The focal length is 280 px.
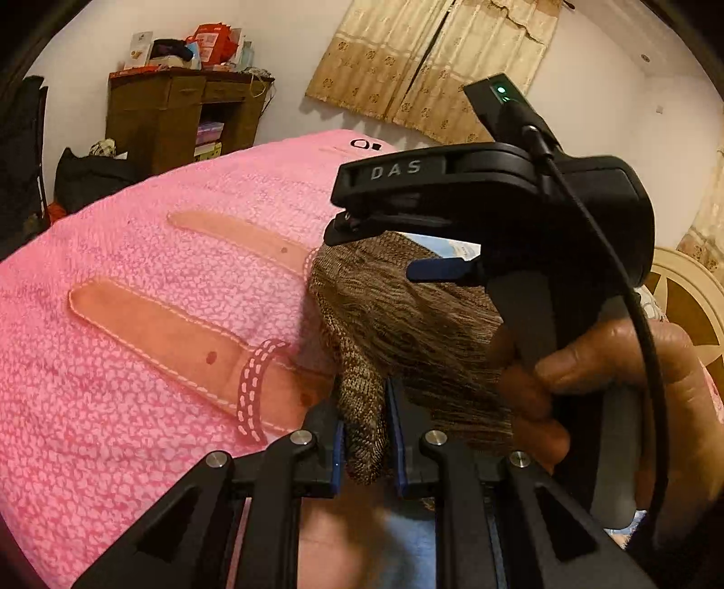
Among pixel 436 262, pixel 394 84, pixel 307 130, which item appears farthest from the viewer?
pixel 307 130

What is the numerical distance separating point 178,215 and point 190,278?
0.307 ft

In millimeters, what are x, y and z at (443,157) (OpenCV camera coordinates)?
(24, -47, 73)

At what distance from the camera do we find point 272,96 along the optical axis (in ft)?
5.318

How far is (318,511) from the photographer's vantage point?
98 millimetres

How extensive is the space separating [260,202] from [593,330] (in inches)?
11.60

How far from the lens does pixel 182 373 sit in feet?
0.381

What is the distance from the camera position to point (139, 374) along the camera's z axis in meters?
0.103

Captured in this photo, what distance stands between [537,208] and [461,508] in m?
0.081

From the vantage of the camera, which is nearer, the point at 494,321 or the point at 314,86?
the point at 494,321

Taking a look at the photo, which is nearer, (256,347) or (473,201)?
(473,201)

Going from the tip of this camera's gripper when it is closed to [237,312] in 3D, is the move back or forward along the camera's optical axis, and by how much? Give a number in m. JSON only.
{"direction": "forward", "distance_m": 0.026}

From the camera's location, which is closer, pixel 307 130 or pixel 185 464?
pixel 185 464

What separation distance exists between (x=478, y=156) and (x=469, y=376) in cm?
14.8

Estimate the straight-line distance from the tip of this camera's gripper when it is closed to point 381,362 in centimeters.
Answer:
3.0

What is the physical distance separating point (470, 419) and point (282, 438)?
0.122m

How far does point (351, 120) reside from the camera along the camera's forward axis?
1730 millimetres

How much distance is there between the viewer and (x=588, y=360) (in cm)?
6.2

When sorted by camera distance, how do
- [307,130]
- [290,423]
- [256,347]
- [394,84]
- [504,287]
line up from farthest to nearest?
[307,130] → [394,84] → [256,347] → [290,423] → [504,287]

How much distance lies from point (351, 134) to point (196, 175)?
90.0cm

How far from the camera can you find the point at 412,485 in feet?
0.213

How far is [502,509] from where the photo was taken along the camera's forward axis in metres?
0.058

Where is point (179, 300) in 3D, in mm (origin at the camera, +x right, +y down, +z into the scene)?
(-113, -6, 143)

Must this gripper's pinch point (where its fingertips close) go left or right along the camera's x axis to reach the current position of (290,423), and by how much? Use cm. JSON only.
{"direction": "left", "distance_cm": 3.4}

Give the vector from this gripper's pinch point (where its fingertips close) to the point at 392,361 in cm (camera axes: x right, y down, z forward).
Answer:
(1.7, -0.5, 3.4)

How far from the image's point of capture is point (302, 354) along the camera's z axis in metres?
0.153

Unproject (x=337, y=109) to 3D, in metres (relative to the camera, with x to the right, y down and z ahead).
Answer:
(-0.196, -1.510, 1.678)
